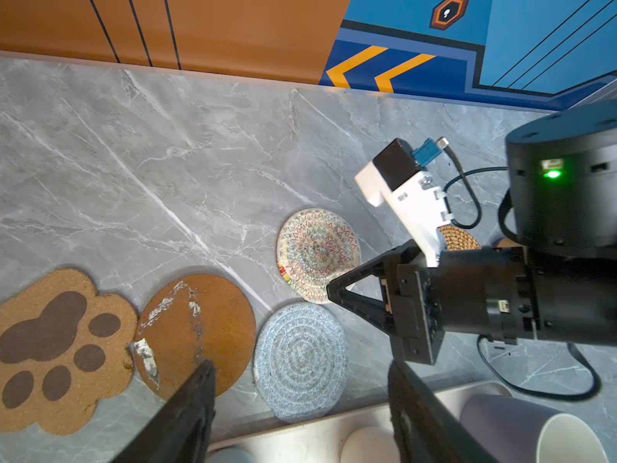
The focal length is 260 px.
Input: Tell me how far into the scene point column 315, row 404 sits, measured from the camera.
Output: 26.8 cm
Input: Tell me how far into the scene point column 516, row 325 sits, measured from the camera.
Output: 16.4 cm
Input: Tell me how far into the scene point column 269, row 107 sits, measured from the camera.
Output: 34.9 cm
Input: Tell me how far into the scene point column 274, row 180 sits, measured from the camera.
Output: 32.4 cm
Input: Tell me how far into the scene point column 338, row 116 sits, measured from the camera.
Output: 37.7 cm
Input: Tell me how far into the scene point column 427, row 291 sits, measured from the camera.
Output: 18.3 cm
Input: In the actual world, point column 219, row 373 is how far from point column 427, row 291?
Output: 19.9 cm
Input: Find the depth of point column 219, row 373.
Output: 24.5 cm
